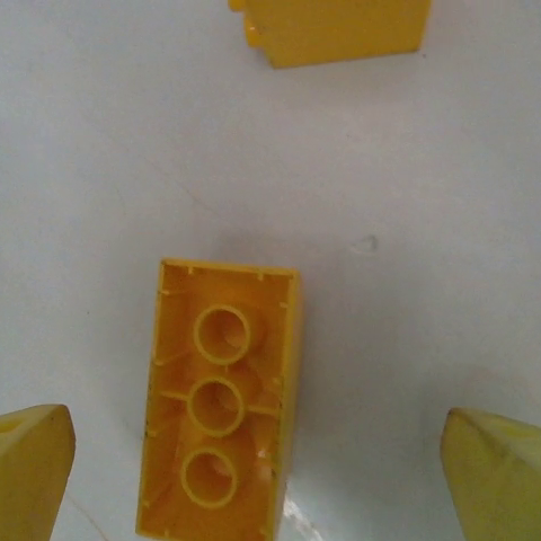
[request] Estimate the distance from the camera to the yellow lego located at (298, 33). Use metres. A rough figure will do.
[reply] 0.10
[request] Before grasping, in my camera's picture, do I need to go up or down to point straight at the yellow lego located at (298, 33)?
[reply] up
[request] what sideways move puts the gripper in line with the yellow lego located at (298, 33)? Use metres. A rough figure will do. Positive means left.
[reply] -0.01
[request] how far away is the small yellow plastic brick located at (228, 320) from the camera in this shot
Use metres. A rough figure will do.
[reply] 0.10
